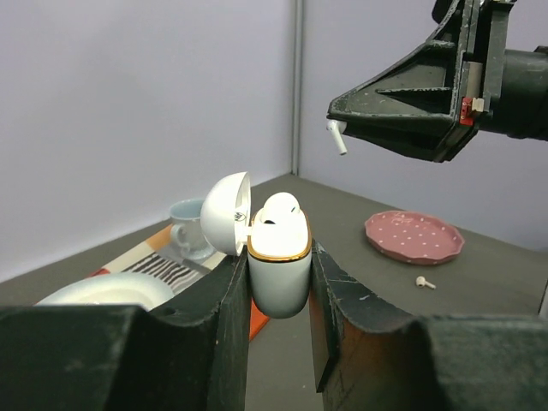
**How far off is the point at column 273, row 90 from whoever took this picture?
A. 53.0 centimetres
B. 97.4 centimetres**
B

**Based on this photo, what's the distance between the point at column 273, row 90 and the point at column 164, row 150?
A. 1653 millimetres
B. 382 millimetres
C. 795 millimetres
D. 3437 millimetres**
B

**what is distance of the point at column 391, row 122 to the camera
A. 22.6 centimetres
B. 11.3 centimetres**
A

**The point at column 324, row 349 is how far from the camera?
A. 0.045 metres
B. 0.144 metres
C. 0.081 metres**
C

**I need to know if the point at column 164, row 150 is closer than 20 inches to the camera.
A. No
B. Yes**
A

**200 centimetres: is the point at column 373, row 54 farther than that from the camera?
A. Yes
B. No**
B

